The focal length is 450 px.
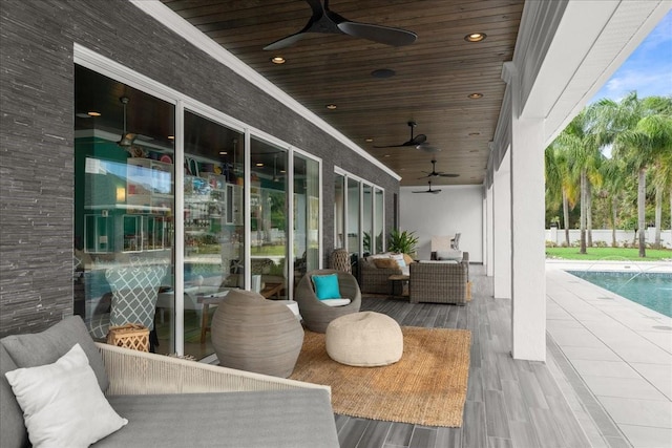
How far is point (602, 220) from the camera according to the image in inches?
969

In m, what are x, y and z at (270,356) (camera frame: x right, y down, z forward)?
(-0.53, 1.07, 3.61)

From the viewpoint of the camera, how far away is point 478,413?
10.4 ft

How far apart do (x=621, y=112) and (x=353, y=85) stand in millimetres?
17936

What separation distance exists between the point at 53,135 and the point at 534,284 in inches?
166

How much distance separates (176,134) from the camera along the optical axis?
3688 mm

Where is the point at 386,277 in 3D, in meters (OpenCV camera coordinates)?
(0.99, 1.04, 8.68)

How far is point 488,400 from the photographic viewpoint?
3424mm

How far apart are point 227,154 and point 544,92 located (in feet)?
9.56

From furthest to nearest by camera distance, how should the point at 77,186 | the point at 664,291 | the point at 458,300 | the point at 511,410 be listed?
the point at 664,291 → the point at 458,300 → the point at 511,410 → the point at 77,186

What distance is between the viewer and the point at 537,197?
4.52 m

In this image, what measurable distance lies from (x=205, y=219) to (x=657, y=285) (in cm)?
1107

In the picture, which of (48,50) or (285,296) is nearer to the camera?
(48,50)

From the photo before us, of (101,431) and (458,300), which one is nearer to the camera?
(101,431)

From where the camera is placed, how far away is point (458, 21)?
355 centimetres

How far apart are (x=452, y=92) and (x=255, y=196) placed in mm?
2687

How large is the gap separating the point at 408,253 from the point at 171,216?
9.63 meters

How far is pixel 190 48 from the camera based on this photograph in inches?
147

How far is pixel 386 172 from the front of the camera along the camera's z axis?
40.3ft

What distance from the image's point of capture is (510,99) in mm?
4684

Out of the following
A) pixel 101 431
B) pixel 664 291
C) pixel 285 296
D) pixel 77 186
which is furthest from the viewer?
pixel 664 291

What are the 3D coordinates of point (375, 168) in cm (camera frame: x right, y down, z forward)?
(96, -136, 1084)

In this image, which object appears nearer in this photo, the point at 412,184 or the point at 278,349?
the point at 278,349
